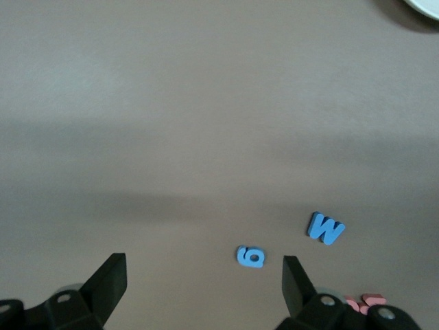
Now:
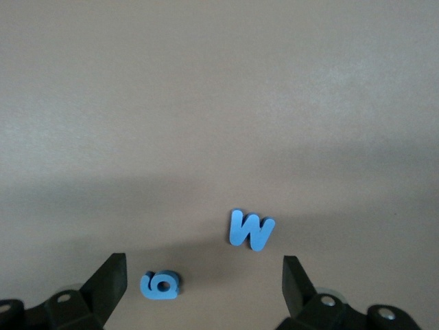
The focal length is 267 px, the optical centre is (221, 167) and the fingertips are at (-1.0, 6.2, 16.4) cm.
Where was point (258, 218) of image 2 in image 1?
[334, 222]
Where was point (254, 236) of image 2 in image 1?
[327, 234]
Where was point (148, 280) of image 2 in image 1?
[244, 252]
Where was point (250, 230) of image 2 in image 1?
[326, 229]
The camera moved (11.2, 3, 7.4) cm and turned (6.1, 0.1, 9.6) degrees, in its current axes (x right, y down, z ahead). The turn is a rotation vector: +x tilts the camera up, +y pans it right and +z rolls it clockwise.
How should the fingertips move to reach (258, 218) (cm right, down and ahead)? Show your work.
Match in image 1: (334, 222)
Lens distortion: small
Without the rotation = (334, 222) rotated by (-6.1, -0.1, -9.6) degrees = (346, 232)
Disparity in x = 346 - 258 = 88 px
Pixels from centre = 346 - 221 = 125 px
Depth = (focal length × move right - pixels from centre × move ahead) / disparity = (267 × 11.2 - 125 × 7.4) / 88 = (2990.4 - 925) / 88 = 2065.4 / 88 = 23.5 cm
Right of the camera = (x - centre x) × depth / focal length = (258 - 221) × 23.5 / 267 = 3.3 cm
Down from the camera = (y - centre y) × depth / focal length = (218 - 167) × 23.5 / 267 = 4.5 cm
From the fingertips = (right, down, depth) - fingertips = (3.3, 4.5, 23.5) - (-1.0, 6.2, 16.4) = (4.3, -1.7, 7.1) cm
Between the fingers? no
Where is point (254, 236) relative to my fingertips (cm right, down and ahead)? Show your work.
Match in image 1: (327, 234)
Lens distortion: small
Without the rotation = (327, 234) rotated by (-6.1, -0.1, -9.6) degrees = (342, 246)
Disparity in x = 342 - 254 = 88 px
Pixels from centre = 342 - 221 = 121 px
Depth = (focal length × move right - pixels from centre × move ahead) / disparity = (267 × 11.2 - 121 × 7.4) / 88 = (2990.4 - 895.4) / 88 = 2095 / 88 = 23.8 cm
Right of the camera = (x - centre x) × depth / focal length = (254 - 221) × 23.8 / 267 = 2.9 cm
Down from the camera = (y - centre y) × depth / focal length = (236 - 167) × 23.8 / 267 = 6.2 cm
From the fingertips = (right, down, depth) - fingertips = (2.9, 6.2, 23.8) - (-1.0, 6.2, 16.4) = (3.9, 0.0, 7.4) cm
Between the fingers? no
